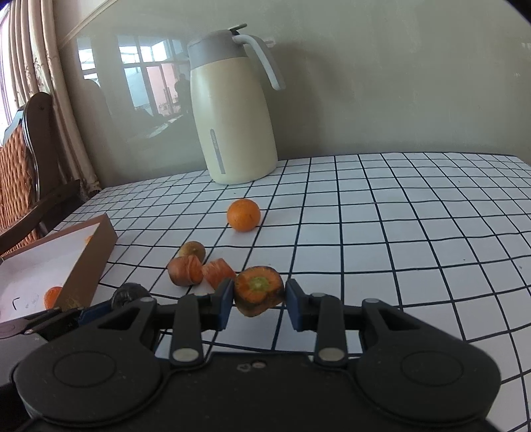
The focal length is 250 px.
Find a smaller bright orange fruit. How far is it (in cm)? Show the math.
Position in the image: (244, 212)
Opposite edges: (227, 215), (260, 215)
Size in the image = 260 - 227 = 33 px
Real size ≈ 3.9 cm
Depth = focal length · real size / size in the image = 250 · 3.9 / 33 = 29.5 cm
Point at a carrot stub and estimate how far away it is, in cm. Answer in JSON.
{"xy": [216, 270], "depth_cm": 20.8}
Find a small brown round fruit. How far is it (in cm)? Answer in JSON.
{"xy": [190, 248], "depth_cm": 24.3}
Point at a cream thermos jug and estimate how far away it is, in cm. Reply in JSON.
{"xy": [235, 131], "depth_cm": 37.3}
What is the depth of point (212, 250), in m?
0.276
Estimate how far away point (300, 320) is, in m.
0.092
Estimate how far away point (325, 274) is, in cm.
20.9
